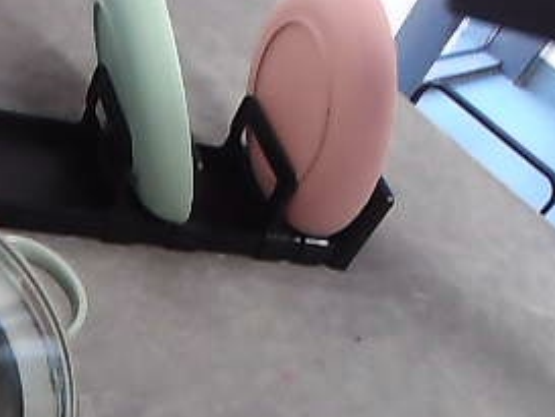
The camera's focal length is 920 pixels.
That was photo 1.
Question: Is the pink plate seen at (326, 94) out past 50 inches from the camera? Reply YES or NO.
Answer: NO

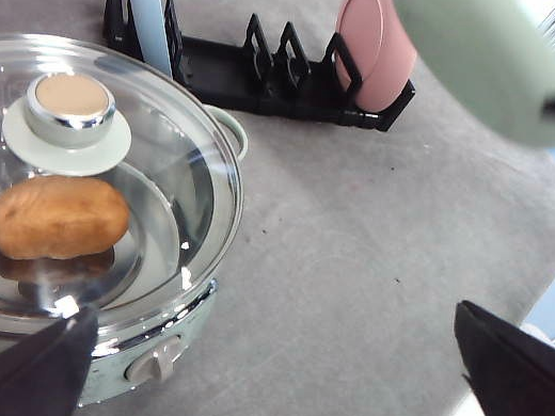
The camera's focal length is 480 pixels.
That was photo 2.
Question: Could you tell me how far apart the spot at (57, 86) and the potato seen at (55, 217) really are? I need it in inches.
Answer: 4.0

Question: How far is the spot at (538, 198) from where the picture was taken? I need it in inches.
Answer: 31.0

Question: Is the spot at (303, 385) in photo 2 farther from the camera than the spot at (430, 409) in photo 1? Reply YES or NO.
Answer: NO

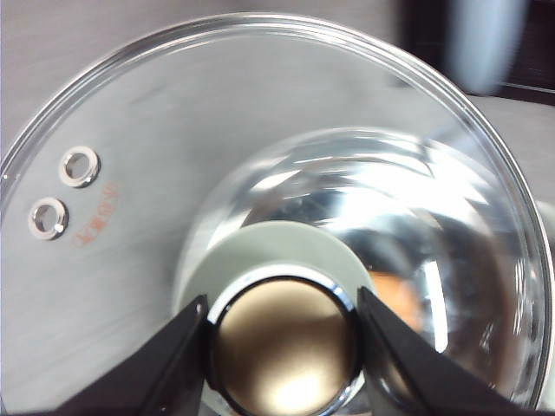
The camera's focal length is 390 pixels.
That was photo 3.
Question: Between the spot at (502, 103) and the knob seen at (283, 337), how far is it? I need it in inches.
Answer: 16.8

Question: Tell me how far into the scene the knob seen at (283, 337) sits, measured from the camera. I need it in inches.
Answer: 4.2

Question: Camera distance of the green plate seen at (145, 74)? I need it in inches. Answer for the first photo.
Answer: 23.0

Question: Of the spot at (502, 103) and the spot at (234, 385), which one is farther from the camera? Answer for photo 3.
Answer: spot at (502, 103)

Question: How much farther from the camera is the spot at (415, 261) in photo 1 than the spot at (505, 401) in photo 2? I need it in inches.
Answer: 29.6

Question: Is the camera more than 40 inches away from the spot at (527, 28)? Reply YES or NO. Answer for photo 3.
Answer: NO

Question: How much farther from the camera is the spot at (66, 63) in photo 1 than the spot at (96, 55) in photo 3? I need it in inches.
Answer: 16.6

